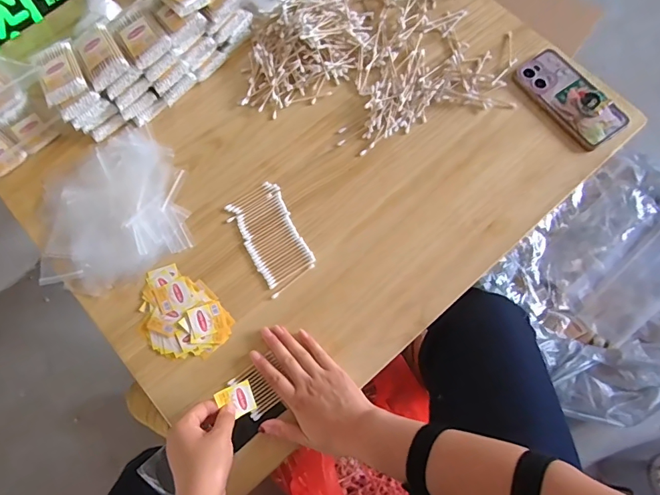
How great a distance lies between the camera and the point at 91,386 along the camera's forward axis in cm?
100.4

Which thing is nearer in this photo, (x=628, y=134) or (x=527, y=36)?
(x=628, y=134)

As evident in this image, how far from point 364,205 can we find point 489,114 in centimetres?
23.9

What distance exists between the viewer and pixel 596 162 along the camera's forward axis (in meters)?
0.64

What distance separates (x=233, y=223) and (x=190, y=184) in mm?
90

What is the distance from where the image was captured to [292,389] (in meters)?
0.50

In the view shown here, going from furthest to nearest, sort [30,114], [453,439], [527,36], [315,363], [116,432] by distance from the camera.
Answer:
1. [116,432]
2. [527,36]
3. [30,114]
4. [315,363]
5. [453,439]

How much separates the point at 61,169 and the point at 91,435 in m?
0.71

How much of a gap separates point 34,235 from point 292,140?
389 mm

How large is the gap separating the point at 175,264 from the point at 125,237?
0.240ft

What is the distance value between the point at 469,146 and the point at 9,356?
1.11m

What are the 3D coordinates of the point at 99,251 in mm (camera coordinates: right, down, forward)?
(-309, 6, 562)

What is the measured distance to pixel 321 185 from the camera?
62.1cm

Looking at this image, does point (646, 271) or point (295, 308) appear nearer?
point (295, 308)

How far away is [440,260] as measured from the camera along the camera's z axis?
580mm

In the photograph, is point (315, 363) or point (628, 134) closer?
point (315, 363)

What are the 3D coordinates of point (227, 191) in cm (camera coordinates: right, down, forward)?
(-15.0, -7.8, 62.2)

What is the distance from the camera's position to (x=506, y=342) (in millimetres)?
595

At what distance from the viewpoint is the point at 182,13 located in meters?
0.60

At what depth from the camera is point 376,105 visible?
2.162 feet

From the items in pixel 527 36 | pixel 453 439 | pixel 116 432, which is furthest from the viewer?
pixel 116 432

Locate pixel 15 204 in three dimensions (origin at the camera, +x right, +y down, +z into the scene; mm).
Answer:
(-452, -61, 600)

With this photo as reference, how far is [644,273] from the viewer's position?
105.3cm
